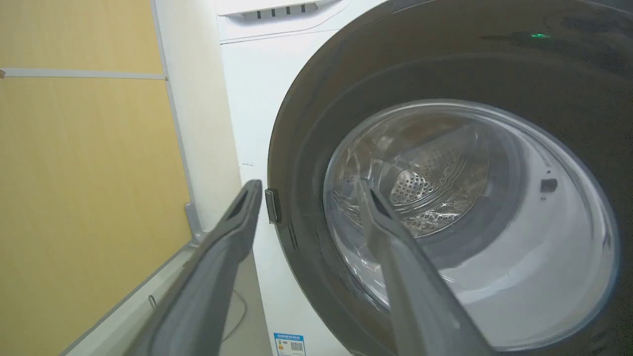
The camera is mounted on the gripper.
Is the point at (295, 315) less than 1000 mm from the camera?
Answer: yes
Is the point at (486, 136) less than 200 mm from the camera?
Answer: no
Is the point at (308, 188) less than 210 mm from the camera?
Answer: no
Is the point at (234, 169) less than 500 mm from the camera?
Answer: no
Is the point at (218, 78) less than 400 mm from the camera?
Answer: no
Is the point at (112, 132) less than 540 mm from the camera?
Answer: no
